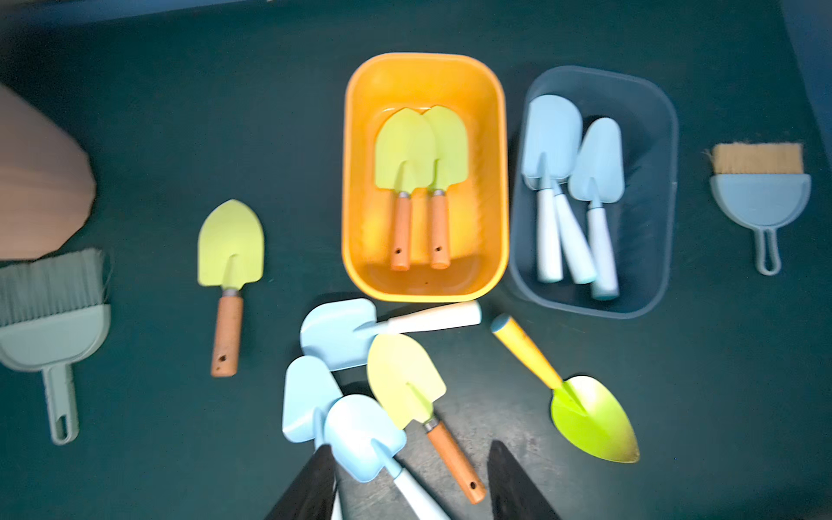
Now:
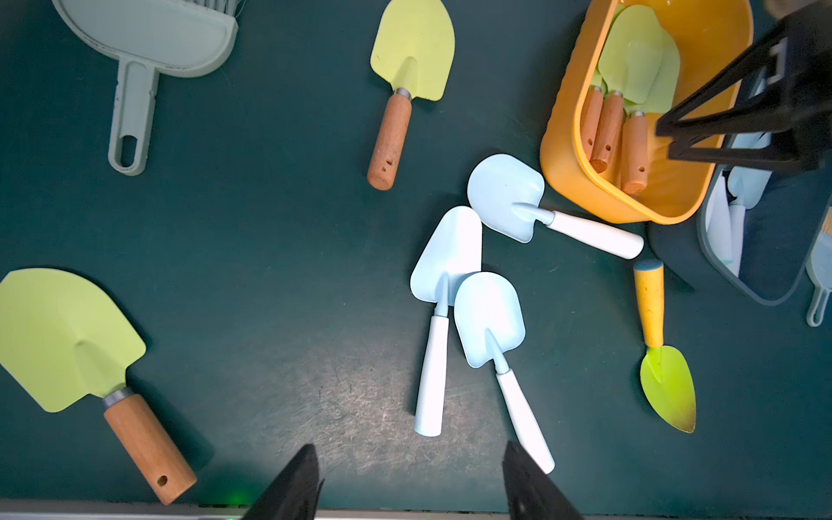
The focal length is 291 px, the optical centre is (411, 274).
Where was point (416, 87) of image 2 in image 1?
[242, 277]
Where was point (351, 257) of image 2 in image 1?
[237, 429]
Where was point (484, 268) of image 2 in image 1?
[346, 391]
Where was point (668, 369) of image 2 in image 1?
[589, 399]
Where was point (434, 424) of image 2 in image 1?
out of view
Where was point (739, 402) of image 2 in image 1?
[701, 397]
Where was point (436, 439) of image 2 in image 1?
out of view
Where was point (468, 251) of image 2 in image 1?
[323, 386]
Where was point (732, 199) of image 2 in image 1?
[587, 205]
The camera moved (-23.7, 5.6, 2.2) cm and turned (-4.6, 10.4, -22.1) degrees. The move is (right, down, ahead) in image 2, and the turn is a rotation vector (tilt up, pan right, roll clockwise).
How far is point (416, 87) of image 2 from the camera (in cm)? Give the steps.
Match in image 1: (242, 277)
Lens distortion: small, but non-square pixels can throw off triangulation
Depth ≈ 26.6 cm
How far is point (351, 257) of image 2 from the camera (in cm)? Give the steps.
Match in image 1: (237, 429)
Lens distortion: small, but non-square pixels can throw off triangulation
Depth ≈ 26.7 cm
